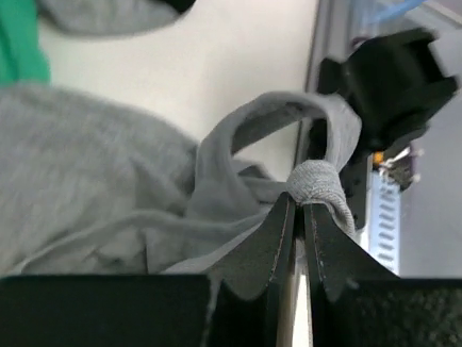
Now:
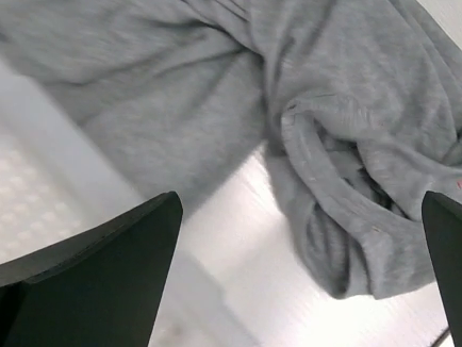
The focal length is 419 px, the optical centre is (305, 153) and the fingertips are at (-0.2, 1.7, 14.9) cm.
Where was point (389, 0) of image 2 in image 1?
[22, 102]
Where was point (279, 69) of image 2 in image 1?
out of view
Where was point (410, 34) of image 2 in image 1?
[59, 123]
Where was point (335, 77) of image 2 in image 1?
[7, 201]
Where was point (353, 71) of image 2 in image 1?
[25, 184]
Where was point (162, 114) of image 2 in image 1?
out of view
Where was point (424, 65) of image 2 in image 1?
[95, 141]
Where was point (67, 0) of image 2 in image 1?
out of view
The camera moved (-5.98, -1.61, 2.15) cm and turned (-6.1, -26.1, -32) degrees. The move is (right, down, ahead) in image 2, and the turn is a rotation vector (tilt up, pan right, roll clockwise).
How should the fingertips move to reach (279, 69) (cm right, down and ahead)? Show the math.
Match in image 1: out of view, so can't triangulate
Depth ≈ 28.4 cm
Right of the camera = (x − centre x) × depth ÷ focal length = (279 − 305) × 28.4 ÷ 419 = -1.8 cm
Down from the camera = (y − centre y) × depth ÷ focal length = (69 − 153) × 28.4 ÷ 419 = -5.7 cm
From the fingertips = (right, down, depth) − fingertips = (-1.8, -5.7, 28.4) − (-0.2, 1.7, 14.9) = (-1.6, -7.4, 13.5) cm
Would the fingertips close on that exact spot? no
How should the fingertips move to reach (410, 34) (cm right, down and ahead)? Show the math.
Match in image 1: (59, 123)
Lens distortion: small
Corrected for the turn = (59, 123) rotated by (6.1, 26.1, 32) degrees = (320, 21)
Parallax in x = 320 − 410 = -90 px
Pixels from centre = 320 − 305 = 15 px
Depth = (focal length × move right − pixels from centre × move ahead) ÷ parallax = (419 × (-5.98) − 15 × 2.15) ÷ (-90) = (-2505.62 − 32.25) ÷ (-90) = -2537.87 ÷ (-90) = 28.2 cm
Right of the camera = (x − centre x) × depth ÷ focal length = (410 − 305) × 28.2 ÷ 419 = 7.1 cm
Down from the camera = (y − centre y) × depth ÷ focal length = (34 − 153) × 28.2 ÷ 419 = -8.0 cm
From the fingertips = (right, down, depth) − fingertips = (7.1, -8.0, 28.2) − (-0.2, 1.7, 14.9) = (7.3, -9.7, 13.3) cm
Would the fingertips close on that exact spot? no
